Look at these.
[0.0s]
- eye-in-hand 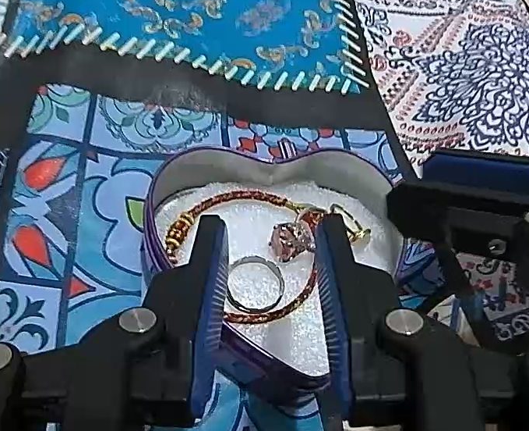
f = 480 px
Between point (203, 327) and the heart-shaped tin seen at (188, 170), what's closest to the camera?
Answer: Point (203, 327)
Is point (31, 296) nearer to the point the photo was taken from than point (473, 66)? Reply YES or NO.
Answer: YES
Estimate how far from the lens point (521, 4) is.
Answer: About 0.328 m
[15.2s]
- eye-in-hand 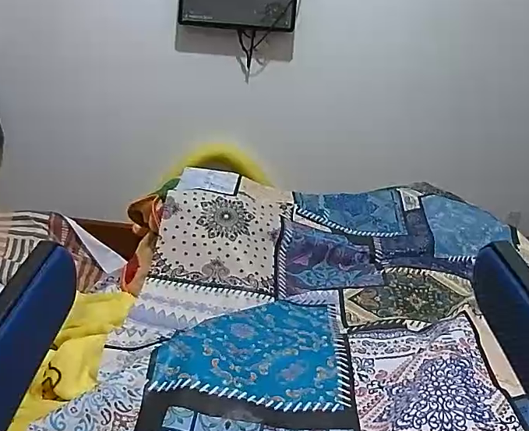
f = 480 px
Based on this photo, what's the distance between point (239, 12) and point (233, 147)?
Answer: About 0.493 m
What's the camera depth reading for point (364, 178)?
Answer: About 1.804 m
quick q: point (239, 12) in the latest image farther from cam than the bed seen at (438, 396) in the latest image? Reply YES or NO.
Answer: YES
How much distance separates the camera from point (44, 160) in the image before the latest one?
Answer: About 0.197 m
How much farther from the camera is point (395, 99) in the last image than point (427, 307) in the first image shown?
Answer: 1.509 m
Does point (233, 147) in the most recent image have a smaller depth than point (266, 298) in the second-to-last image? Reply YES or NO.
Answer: NO
